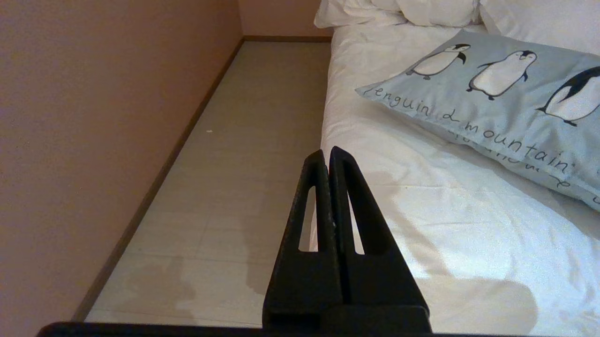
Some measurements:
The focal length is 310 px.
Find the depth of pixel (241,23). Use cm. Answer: Roughly 223.5 cm.
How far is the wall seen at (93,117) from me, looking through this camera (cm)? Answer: Its depth is about 93.3 cm.
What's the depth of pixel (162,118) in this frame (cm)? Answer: 130.8 cm or so.
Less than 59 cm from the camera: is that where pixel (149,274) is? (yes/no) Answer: No.
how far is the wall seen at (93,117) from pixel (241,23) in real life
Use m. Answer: 1.611 m or so.
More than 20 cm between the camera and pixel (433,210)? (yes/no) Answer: Yes.
